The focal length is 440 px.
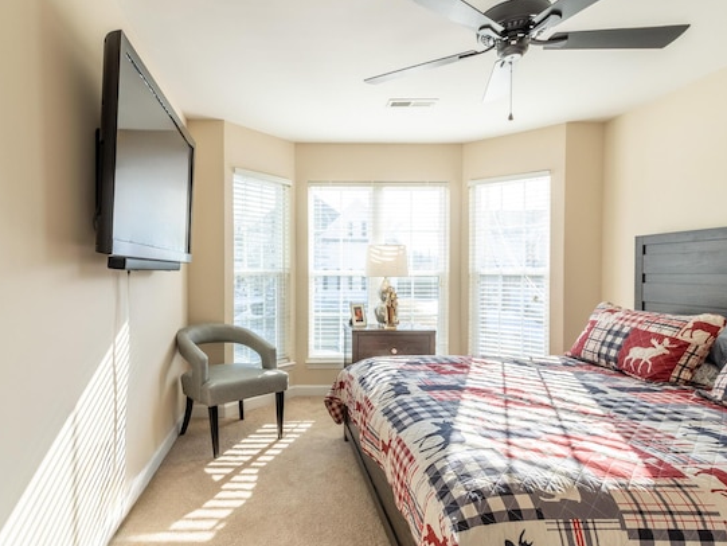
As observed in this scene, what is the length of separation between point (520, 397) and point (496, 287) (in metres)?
2.26

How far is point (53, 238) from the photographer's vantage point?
145 cm

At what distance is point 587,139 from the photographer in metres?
3.75

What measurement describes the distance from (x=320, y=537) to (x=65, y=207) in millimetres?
1783

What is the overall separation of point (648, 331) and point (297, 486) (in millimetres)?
2152

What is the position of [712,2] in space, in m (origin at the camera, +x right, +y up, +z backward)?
(1.60, 1.24, -2.03)

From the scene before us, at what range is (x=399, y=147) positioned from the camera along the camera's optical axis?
4297mm

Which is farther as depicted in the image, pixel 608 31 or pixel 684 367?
pixel 684 367

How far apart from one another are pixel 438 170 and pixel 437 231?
2.00 ft

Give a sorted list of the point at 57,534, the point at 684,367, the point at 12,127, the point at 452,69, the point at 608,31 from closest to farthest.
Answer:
the point at 12,127 → the point at 57,534 → the point at 608,31 → the point at 684,367 → the point at 452,69

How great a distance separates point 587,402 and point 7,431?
2.11 meters

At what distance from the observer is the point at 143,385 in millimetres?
2489

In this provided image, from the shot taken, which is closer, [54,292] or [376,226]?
[54,292]

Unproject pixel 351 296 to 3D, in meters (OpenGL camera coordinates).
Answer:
(-0.12, -0.23, -4.31)

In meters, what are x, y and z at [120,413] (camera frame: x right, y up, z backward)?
(-1.20, -0.69, -2.12)

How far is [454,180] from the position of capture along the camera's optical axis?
4.32 m

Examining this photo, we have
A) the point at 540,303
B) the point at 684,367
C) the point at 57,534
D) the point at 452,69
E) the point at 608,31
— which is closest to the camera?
the point at 57,534

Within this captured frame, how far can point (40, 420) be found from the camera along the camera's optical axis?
4.47ft

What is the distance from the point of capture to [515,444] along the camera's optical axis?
1.46m

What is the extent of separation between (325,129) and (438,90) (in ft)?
3.90

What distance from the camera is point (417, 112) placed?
3.44 metres

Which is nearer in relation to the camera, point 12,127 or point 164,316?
point 12,127

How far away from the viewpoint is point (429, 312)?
4.33m
